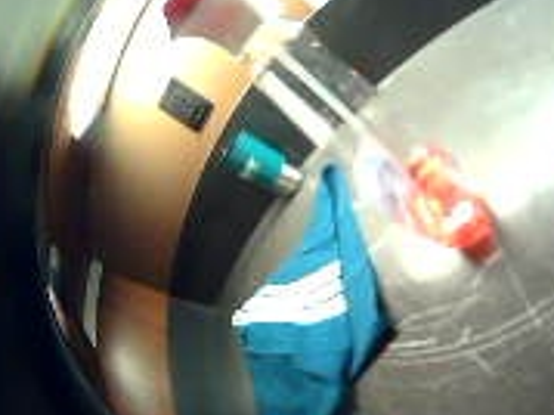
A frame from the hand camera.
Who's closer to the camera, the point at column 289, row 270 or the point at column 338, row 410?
point at column 338, row 410
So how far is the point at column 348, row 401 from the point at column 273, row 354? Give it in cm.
15.1
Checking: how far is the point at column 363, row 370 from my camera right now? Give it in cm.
26.2
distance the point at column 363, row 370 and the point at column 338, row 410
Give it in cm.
7.9
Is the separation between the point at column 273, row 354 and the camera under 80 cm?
Yes
